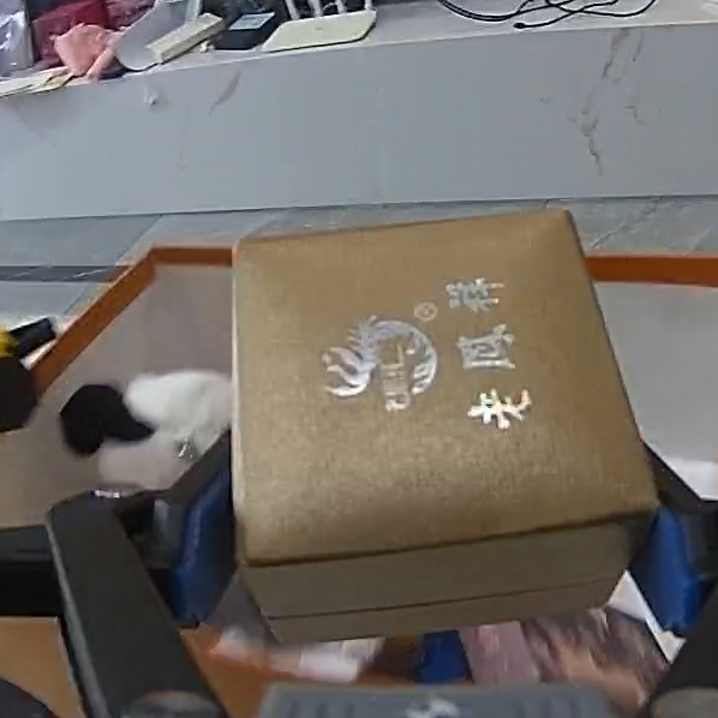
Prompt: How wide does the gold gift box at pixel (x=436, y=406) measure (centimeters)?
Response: 5.1 cm.

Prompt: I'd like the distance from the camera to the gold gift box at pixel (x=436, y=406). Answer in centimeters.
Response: 11.4 cm.

